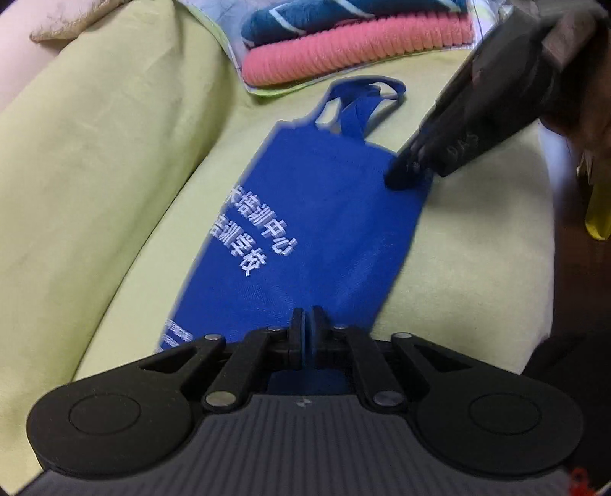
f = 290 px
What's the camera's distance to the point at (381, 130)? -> about 27.0 centimetres
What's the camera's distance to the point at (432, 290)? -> about 15.2 centimetres
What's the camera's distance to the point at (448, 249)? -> about 16.1 centimetres
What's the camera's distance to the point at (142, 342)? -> about 29.7 centimetres
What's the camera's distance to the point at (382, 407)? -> about 5.5 centimetres
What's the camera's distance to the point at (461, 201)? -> about 17.5 centimetres
